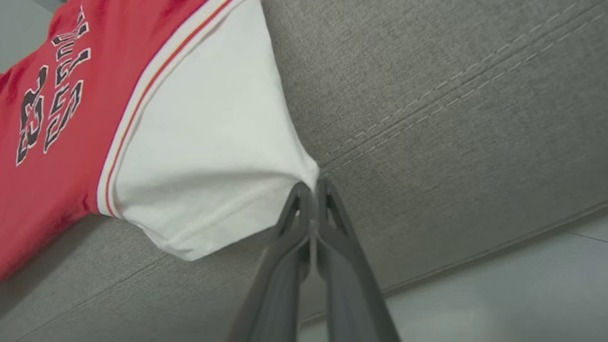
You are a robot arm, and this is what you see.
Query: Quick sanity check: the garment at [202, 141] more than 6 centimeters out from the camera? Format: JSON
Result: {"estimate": true}
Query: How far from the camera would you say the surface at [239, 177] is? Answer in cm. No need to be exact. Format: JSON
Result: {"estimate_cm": 13}
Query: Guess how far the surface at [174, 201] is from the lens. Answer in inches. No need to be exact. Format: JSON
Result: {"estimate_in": 6}
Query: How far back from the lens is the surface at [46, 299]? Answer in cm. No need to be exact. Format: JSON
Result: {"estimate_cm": 24}
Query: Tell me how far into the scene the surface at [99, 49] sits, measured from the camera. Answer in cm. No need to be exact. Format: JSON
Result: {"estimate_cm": 22}
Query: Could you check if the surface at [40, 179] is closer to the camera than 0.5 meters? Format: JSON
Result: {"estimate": true}
